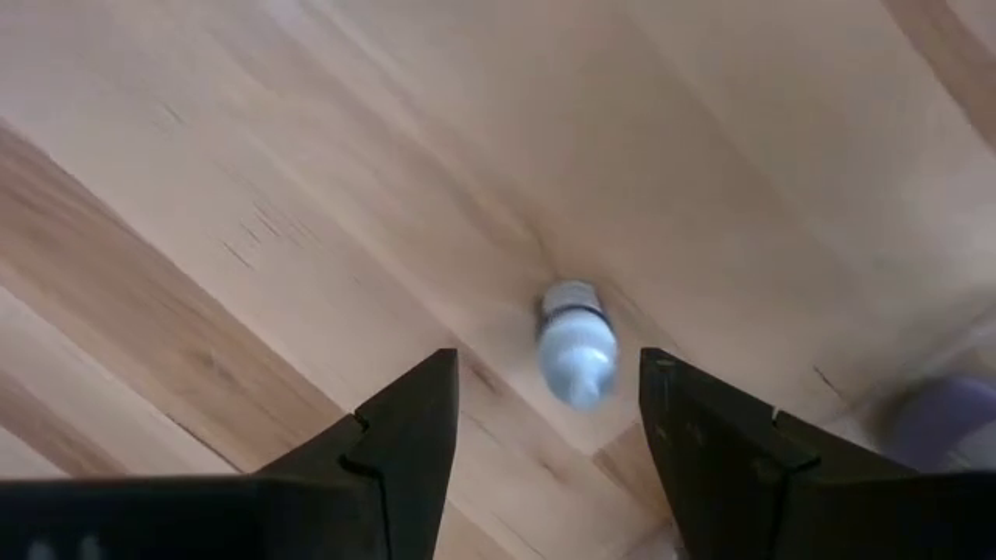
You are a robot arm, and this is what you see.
**Question:** how do i move the hand so it points straight at the small bottle at [579, 349], left/right and up/down
(Unit: mm)
**Answer:** 5mm right and 5mm up to line up with the small bottle at [579, 349].

**Question:** Can you tell how far the small bottle at [579, 349] is from the camera, in mm?
**Answer:** 107mm.

